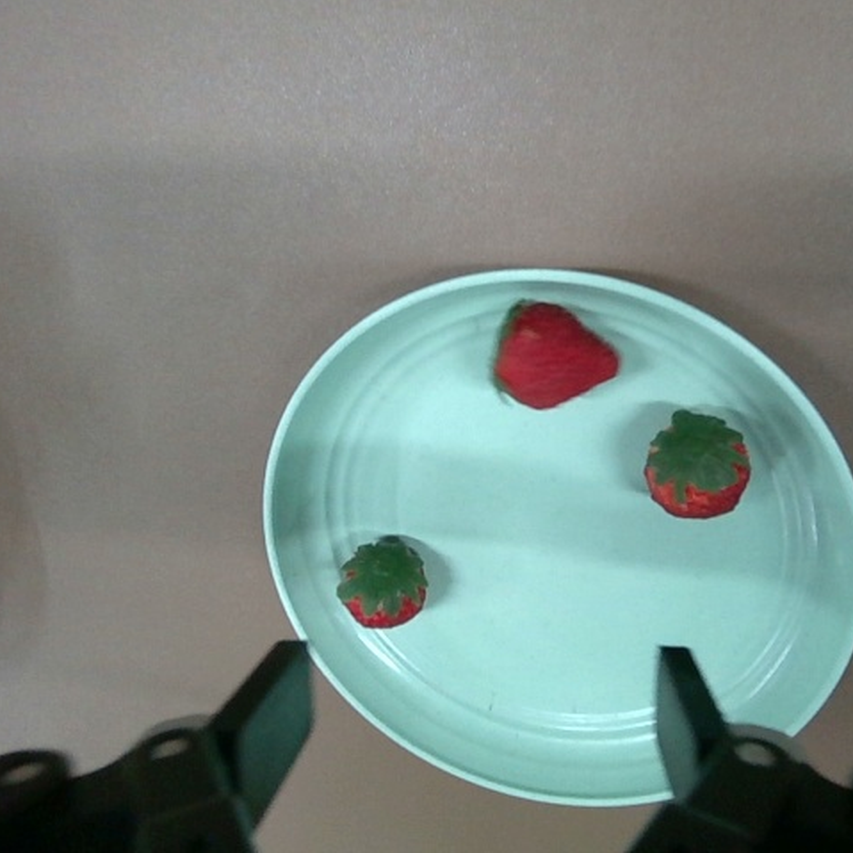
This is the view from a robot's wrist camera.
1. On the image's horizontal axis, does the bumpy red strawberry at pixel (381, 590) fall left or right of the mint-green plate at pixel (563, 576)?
left
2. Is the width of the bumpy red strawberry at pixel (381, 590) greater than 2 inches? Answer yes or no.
no
